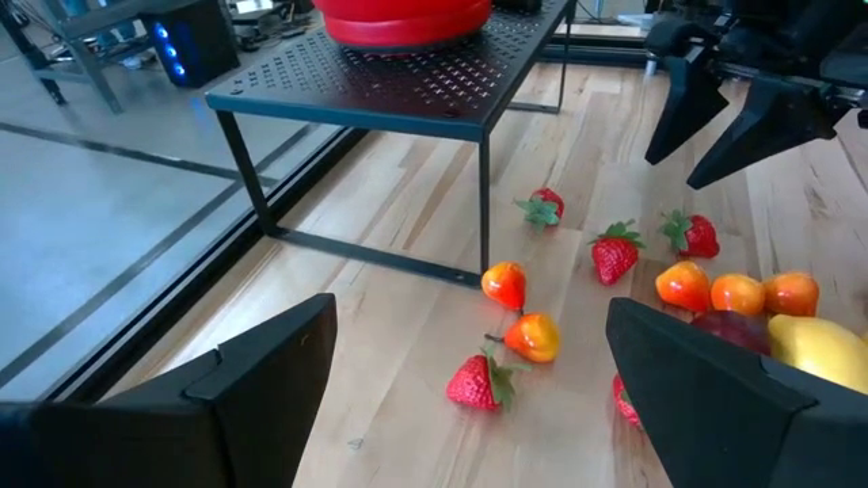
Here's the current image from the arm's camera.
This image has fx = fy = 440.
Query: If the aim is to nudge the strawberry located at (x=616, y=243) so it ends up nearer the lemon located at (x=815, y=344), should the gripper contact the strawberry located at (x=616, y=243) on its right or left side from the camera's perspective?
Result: left
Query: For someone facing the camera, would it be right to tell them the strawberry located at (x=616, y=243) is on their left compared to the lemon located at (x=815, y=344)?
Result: no
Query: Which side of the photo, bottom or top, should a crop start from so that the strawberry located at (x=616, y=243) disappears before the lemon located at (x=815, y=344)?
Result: top
